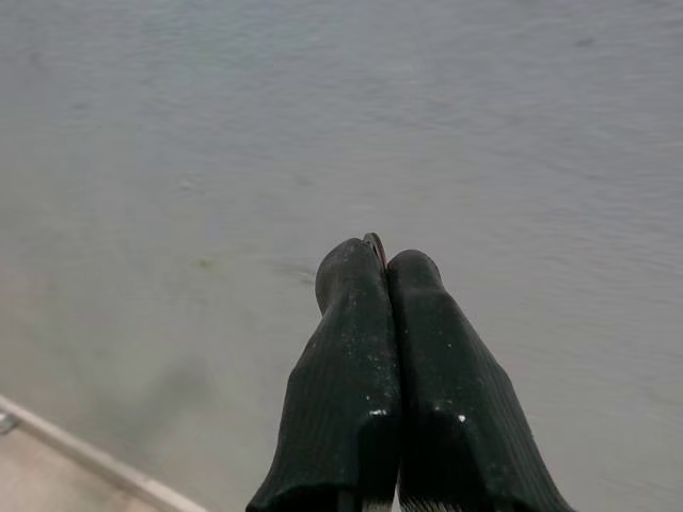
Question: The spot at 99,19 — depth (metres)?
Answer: Somewhere near 0.233 m.

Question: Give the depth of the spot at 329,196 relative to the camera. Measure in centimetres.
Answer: The depth is 23.8 cm.

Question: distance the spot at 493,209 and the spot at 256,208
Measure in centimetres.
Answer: Approximately 13.8 cm.

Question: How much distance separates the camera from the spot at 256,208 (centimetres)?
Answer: I'd say 26.4 cm.

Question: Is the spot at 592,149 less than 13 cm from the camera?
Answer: no

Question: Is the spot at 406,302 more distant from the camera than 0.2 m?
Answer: no

